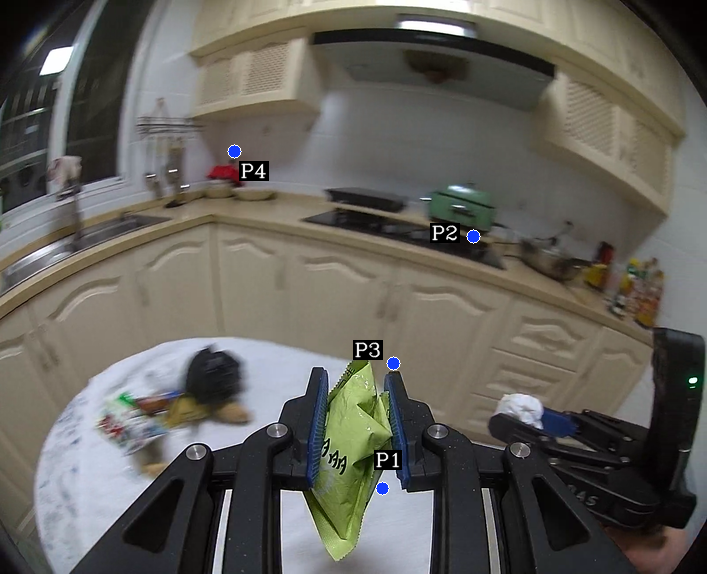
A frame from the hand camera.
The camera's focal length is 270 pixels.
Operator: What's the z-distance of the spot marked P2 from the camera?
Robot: ~95.2 cm.
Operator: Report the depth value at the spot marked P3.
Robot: ~112.7 cm.
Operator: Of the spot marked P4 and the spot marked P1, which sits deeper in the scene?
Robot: The spot marked P4.
